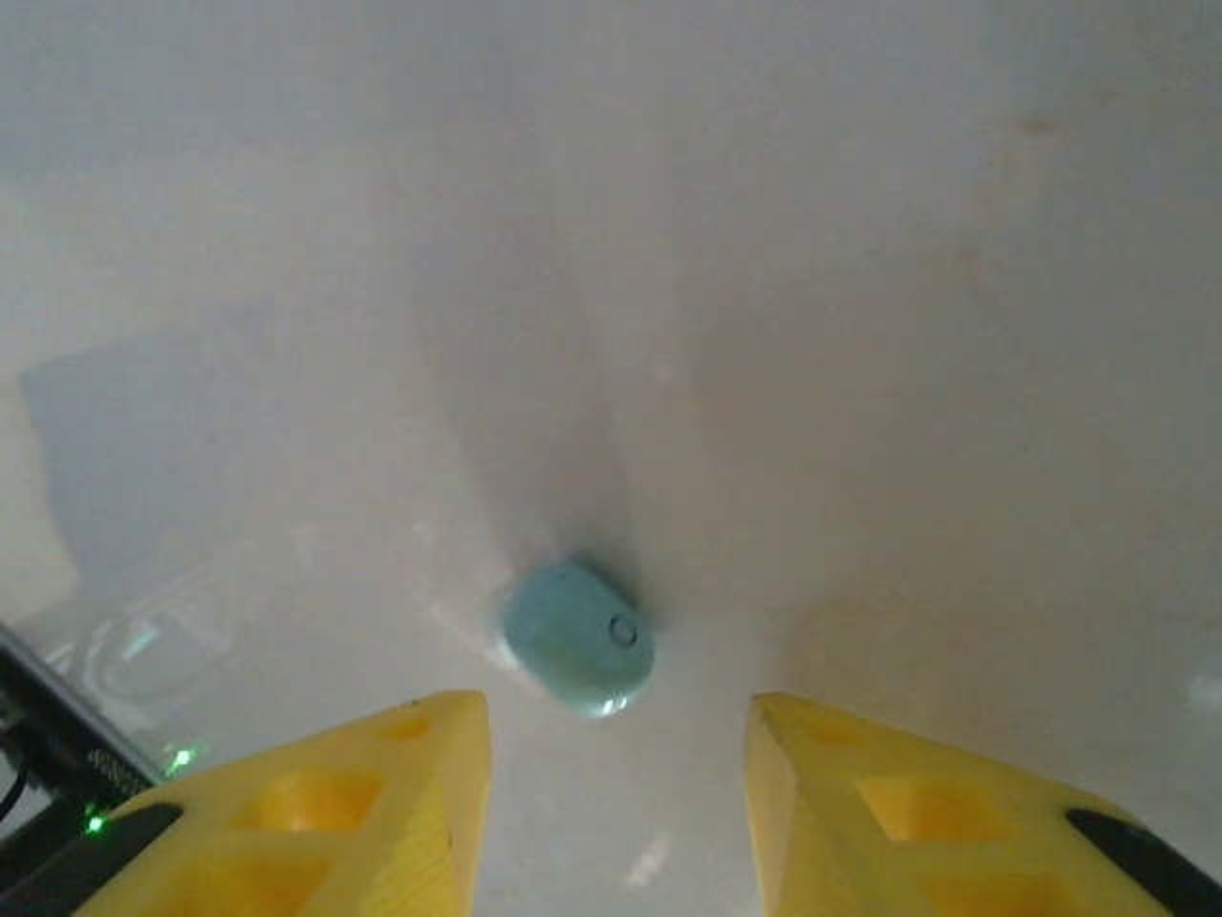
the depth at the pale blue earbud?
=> It's about 9.7cm away.
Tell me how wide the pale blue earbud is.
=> 2.1cm wide.
